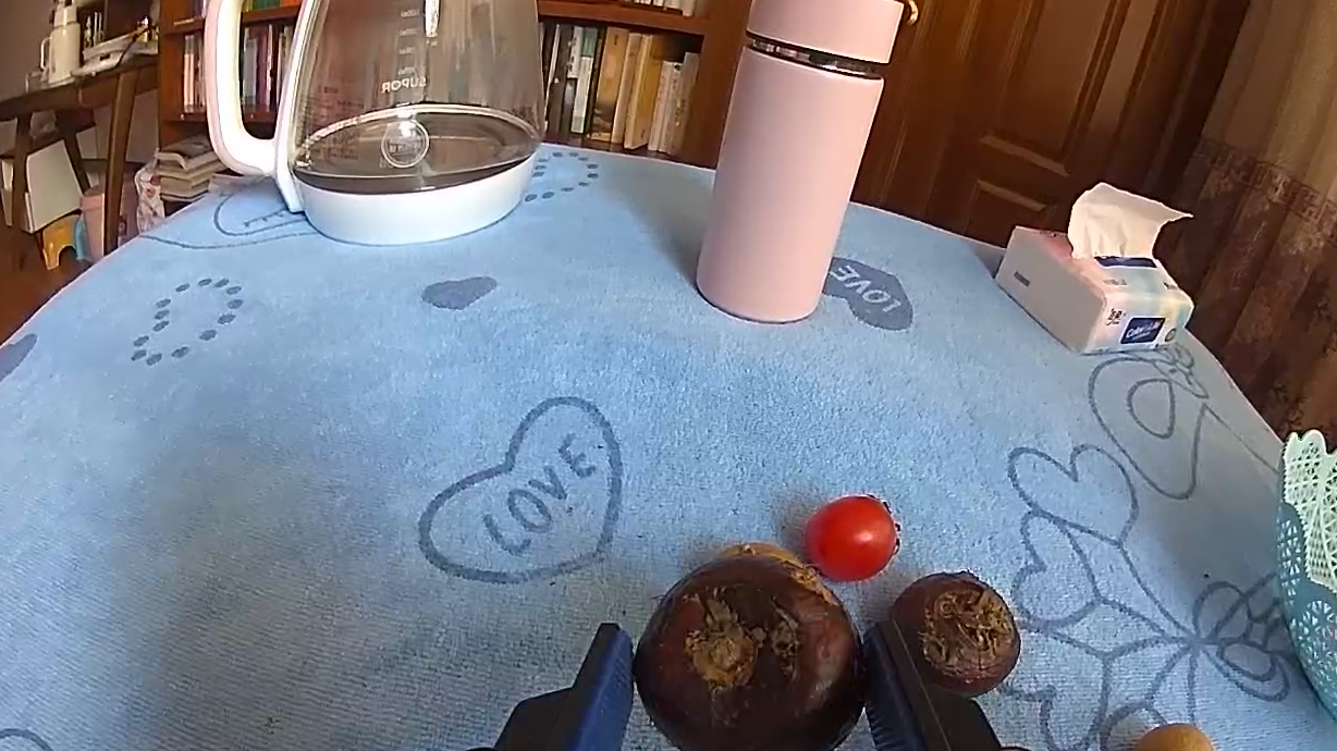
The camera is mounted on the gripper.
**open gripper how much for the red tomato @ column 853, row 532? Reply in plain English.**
2.8 cm, roughly.

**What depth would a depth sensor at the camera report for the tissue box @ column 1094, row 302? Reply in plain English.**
35.8 cm from the camera.

